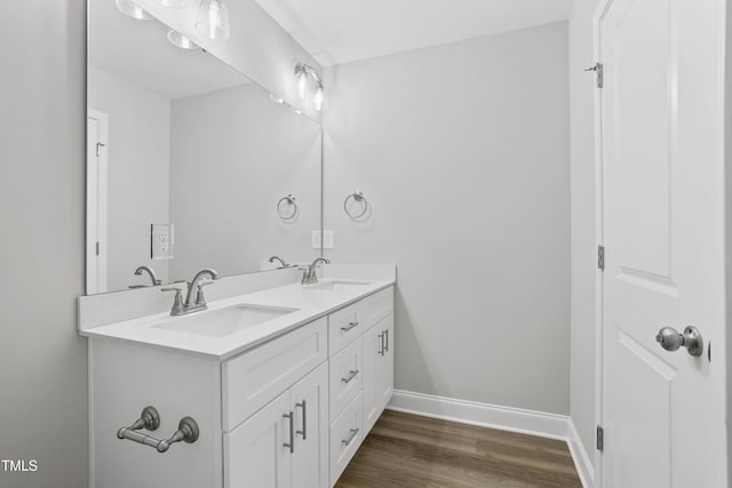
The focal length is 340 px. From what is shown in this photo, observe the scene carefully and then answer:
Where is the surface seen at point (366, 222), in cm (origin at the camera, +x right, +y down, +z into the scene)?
(0, -15, 235)

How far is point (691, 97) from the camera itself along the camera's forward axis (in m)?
0.78

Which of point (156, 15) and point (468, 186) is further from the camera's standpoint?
point (468, 186)

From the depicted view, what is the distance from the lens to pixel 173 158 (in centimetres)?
143

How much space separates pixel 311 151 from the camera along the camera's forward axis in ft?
7.79

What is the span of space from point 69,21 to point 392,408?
245 centimetres

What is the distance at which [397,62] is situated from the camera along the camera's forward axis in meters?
2.29

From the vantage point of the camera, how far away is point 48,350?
3.27 ft

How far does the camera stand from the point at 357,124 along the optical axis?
238cm

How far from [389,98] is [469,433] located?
218 cm

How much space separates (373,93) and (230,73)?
99cm

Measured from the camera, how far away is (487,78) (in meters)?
2.09

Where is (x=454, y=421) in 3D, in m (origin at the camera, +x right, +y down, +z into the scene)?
(0.56, 1.12, 2.14)

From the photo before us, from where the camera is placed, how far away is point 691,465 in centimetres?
77

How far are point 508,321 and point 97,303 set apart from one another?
2008 mm

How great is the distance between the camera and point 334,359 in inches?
57.2

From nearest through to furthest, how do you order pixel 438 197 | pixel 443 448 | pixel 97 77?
pixel 97 77, pixel 443 448, pixel 438 197

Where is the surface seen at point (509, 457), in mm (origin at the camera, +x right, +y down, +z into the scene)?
(756, 1126, 1783)

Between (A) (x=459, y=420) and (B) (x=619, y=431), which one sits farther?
(A) (x=459, y=420)

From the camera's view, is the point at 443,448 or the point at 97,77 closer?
the point at 97,77

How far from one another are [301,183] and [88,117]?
4.16ft

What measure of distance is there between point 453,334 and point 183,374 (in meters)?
1.65

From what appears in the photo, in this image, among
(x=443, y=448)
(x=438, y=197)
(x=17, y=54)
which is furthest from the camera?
(x=438, y=197)
